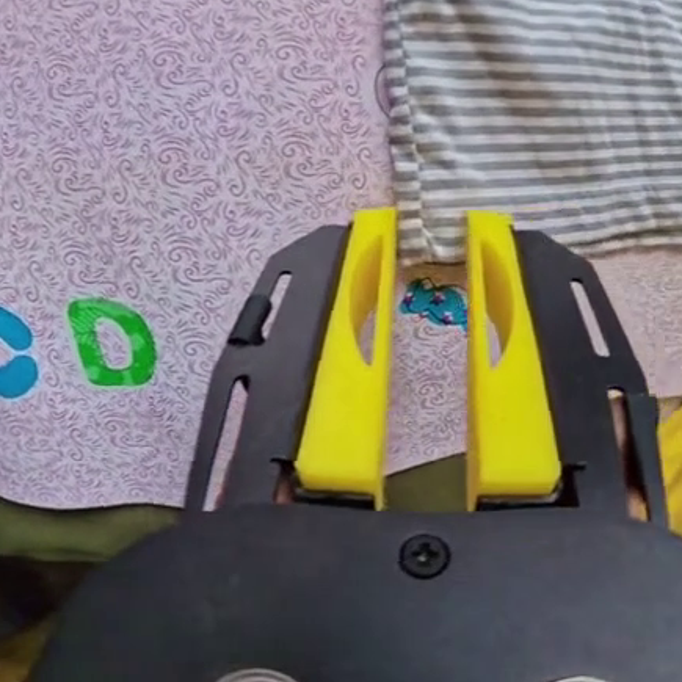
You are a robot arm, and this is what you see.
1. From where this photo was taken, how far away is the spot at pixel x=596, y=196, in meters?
0.228 m
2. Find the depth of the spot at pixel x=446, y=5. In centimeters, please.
17.8 cm
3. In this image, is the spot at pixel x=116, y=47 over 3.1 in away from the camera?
yes
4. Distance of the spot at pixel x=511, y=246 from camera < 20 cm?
yes
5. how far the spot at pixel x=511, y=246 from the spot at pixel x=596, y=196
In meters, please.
0.182 m
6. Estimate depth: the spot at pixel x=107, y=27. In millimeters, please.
165 mm
